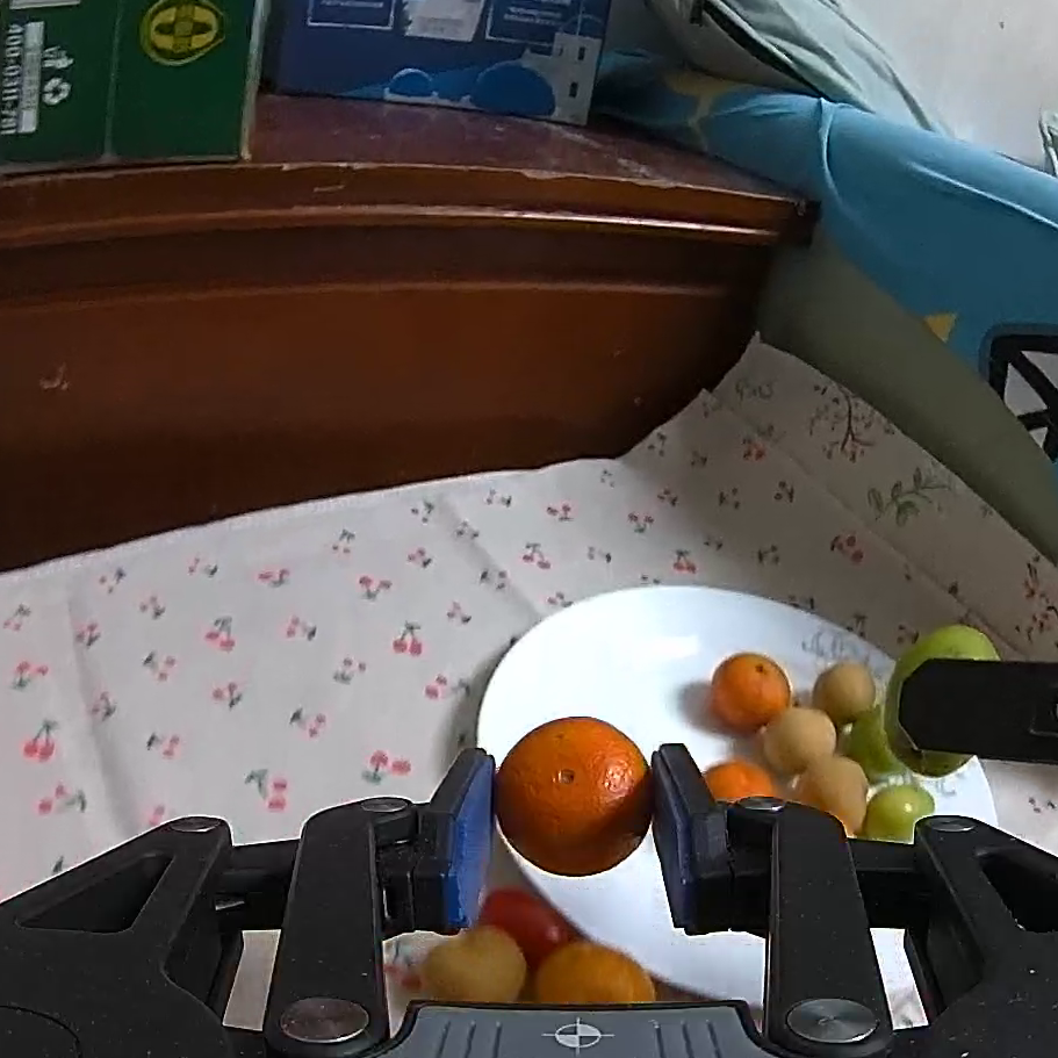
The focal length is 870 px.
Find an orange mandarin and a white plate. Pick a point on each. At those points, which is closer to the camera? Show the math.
Orange mandarin: pixel (575, 793), depth: about 13.9 cm
White plate: pixel (601, 675), depth: about 34.5 cm
Depths: 13.9 < 34.5
Closer: orange mandarin
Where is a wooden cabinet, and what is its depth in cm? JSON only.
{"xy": [300, 361], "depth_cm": 39.3}
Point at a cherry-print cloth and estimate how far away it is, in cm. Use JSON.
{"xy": [114, 686], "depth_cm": 29.1}
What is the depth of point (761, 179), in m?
0.47
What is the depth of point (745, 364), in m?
0.49
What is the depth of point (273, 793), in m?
0.27
